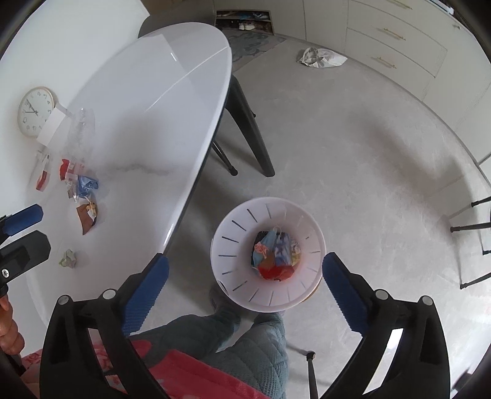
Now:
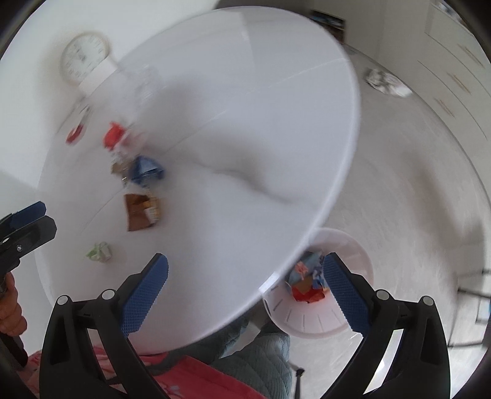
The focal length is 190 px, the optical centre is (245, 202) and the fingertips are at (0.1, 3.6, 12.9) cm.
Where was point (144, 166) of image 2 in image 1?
[83, 182]
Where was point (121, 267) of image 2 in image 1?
[87, 268]
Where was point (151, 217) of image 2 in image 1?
[92, 216]
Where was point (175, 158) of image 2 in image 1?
[104, 170]
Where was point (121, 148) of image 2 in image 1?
[69, 175]
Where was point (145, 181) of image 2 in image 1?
[87, 194]
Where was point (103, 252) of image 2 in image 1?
[70, 257]
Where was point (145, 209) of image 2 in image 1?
[87, 211]
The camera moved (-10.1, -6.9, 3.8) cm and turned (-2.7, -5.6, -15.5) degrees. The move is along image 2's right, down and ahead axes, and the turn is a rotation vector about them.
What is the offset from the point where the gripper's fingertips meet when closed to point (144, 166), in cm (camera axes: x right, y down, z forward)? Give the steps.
In image 1: (83, 182)
Lens distortion: too large to triangulate
Depth by eye ~ 21.5 cm
Right of the camera ~ -12.9 cm
Down from the camera ~ -4.6 cm
From the fingertips = (right, down, depth) - fingertips = (-12.9, -4.6, 21.5) - (0.1, 3.6, 12.9) = (-13.0, -8.2, 8.6) cm
Between the fingers? no
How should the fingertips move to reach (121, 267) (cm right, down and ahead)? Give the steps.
In image 1: (87, 268)
Lens distortion: too large to triangulate
Depth by eye ~ 21.6 cm
Right of the camera ~ -17.6 cm
Down from the camera ~ 9.2 cm
From the fingertips = (right, down, depth) - fingertips = (-17.6, 9.2, 21.6) - (0.1, 3.6, 12.9) = (-17.7, 5.6, 8.7) cm
Between the fingers? no
